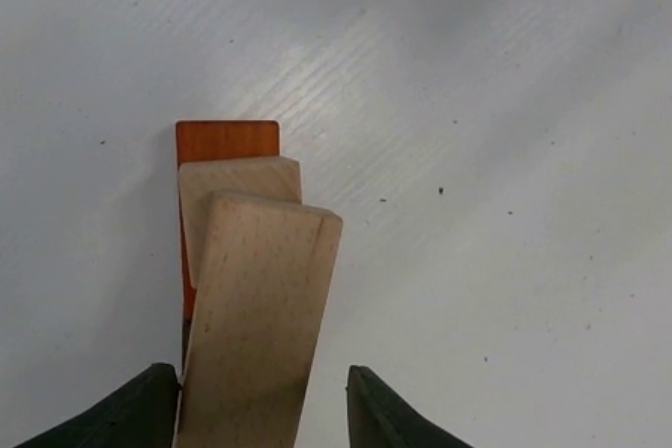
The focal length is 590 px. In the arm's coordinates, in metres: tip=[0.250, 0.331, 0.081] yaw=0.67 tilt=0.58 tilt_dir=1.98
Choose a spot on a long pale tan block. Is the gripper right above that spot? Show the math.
Long pale tan block: at (271, 250)
Where the gripper would land: (259, 378)
Gap right in the picture ≈ 0.002 m
Gap up in the picture ≈ 0.034 m
Picture right, in the arm's axes = (cos(yaw), sin(yaw)) = (cos(0.67), sin(0.67)) = (0.784, 0.621)
Picture up, in the arm's axes = (-sin(yaw), cos(yaw)) = (-0.621, 0.784)
Move = gap right × picture right + gap up × picture up = 0.002 × (0.784, 0.621) + 0.034 × (-0.621, 0.784) = (-0.020, 0.028) m
Goal = tip + move = (0.250, 0.331) + (-0.020, 0.028) = (0.230, 0.359) m
Distance to move = √((-0.020)² + 0.028²) = 0.034 m
Lined up (within 0.02 m)? 0.034 ≥ 0.02, so no
